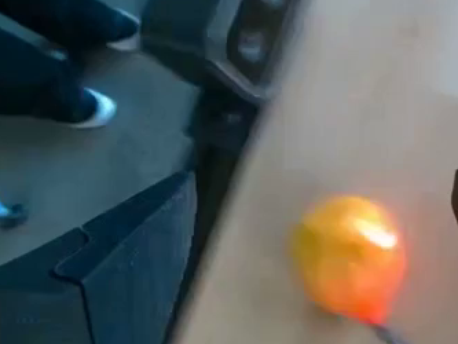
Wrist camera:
Along the camera's viewing axis, the orange fruit is 11.5cm out.
Measured in the wrist cam image, the orange fruit's vertical distance from the end effector's aim line is 1.9cm down.
